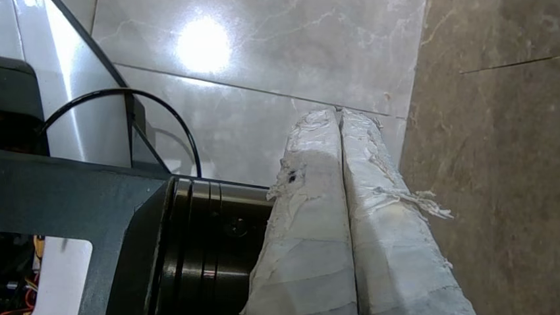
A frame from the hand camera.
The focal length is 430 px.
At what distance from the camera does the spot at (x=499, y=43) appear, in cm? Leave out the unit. 51.7
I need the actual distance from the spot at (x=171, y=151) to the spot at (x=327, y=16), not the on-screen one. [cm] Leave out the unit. 32.4
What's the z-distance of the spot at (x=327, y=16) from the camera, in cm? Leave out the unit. 66.6
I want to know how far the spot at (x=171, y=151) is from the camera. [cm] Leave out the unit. 65.2
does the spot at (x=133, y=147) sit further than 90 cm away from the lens No
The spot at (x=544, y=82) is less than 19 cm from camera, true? No
